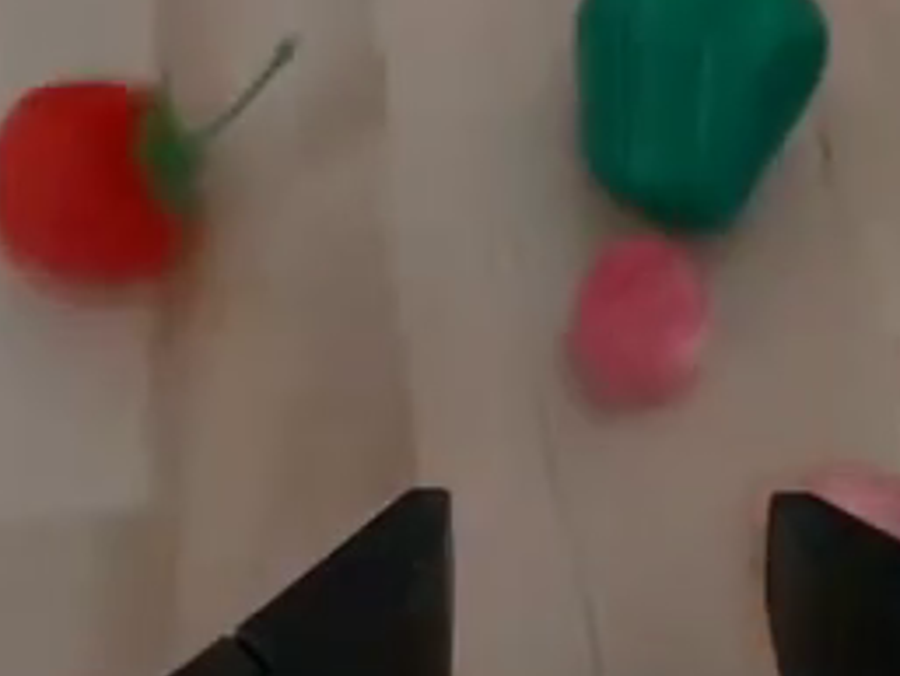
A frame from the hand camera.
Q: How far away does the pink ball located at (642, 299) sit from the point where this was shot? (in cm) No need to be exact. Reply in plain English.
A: Along the camera's viewing axis, the pink ball located at (642, 299) is 21 centimetres out.
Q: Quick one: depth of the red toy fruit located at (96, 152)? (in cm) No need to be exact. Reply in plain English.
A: The red toy fruit located at (96, 152) lies at roughly 21 centimetres from the camera.
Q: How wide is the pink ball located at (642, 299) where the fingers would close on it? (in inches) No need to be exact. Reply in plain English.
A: To fit around the pink ball located at (642, 299), the fingers should spread 1 inch.
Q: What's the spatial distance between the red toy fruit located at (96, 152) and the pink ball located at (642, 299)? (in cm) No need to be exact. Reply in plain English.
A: The actual distance between the red toy fruit located at (96, 152) and the pink ball located at (642, 299) is close to 11 centimetres.
